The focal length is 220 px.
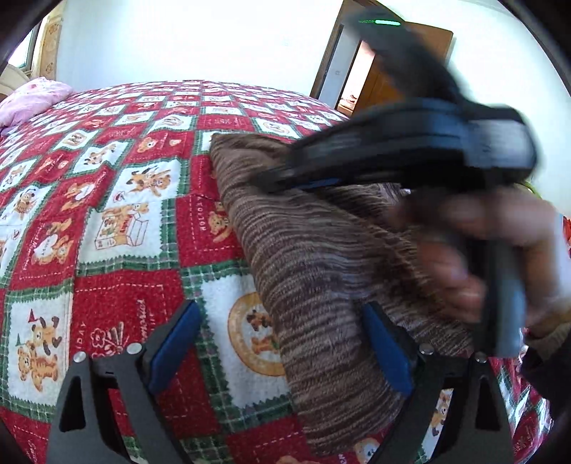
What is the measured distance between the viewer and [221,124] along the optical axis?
0.311 meters

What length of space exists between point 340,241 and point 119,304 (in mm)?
144

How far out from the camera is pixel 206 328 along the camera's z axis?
0.352 feet

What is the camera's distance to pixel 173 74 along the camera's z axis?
4.162 feet

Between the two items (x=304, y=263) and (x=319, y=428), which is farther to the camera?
(x=304, y=263)

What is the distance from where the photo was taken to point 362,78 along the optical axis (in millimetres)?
3117

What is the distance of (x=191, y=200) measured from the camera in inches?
6.76

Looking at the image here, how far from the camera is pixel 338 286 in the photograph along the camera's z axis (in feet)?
0.370

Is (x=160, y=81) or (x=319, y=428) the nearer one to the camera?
(x=319, y=428)

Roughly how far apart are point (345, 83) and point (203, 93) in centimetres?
397.5

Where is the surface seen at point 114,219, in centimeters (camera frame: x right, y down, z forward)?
(-13.1, -2.0, 13.8)

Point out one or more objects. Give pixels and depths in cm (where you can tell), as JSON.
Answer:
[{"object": "patchwork bedspread", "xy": [118, 221], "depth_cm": 13.7}, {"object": "pink pillow", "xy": [32, 98]}]

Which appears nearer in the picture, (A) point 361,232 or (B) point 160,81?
(A) point 361,232

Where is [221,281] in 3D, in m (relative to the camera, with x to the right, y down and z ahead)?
(-0.035, 0.023, 0.130)

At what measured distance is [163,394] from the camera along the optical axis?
2.96 inches

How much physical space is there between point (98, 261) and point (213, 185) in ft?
0.402

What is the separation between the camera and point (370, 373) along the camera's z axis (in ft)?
0.278

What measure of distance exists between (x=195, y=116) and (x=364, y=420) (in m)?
0.447
